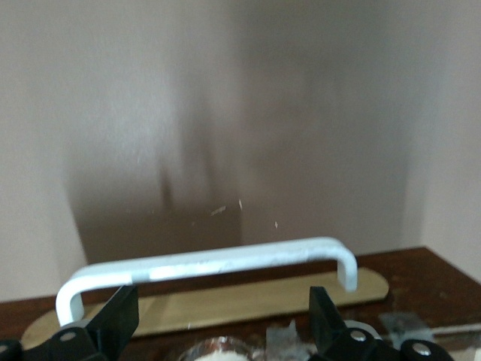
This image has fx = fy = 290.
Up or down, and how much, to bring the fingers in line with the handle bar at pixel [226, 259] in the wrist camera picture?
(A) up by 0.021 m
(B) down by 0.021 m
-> A
